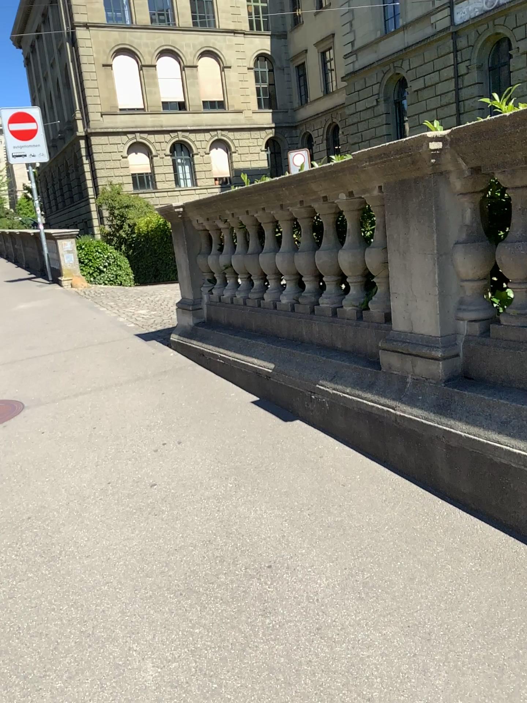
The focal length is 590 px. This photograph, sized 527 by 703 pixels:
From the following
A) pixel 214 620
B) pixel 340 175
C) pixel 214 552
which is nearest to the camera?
pixel 214 620

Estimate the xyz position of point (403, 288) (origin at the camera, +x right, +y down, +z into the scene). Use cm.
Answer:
(66, -29, 278)

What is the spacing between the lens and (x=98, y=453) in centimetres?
338

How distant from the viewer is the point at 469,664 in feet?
5.57

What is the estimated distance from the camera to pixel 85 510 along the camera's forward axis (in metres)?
2.79

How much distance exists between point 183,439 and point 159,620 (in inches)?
60.1

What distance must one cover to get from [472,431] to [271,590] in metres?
1.00

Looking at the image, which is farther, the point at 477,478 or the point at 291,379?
the point at 291,379

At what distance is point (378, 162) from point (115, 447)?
2.14 metres

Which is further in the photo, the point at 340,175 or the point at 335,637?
the point at 340,175

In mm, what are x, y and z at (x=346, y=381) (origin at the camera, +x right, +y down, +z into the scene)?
(438, 174, 3174)

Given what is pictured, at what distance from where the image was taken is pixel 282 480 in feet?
9.48

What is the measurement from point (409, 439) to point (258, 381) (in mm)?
1582

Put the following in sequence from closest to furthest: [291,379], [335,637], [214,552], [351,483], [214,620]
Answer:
[335,637], [214,620], [214,552], [351,483], [291,379]

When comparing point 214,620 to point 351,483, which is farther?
point 351,483

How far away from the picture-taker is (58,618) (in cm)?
210

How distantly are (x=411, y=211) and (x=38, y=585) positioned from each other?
7.27 feet

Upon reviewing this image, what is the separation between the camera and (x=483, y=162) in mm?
2312

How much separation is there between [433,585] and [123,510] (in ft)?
4.71

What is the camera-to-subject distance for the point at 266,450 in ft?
10.6

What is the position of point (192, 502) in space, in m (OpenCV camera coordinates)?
(-0.34, 0.72, 2.76)

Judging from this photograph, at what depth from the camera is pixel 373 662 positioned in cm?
174

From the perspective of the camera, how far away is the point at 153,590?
2.18 metres
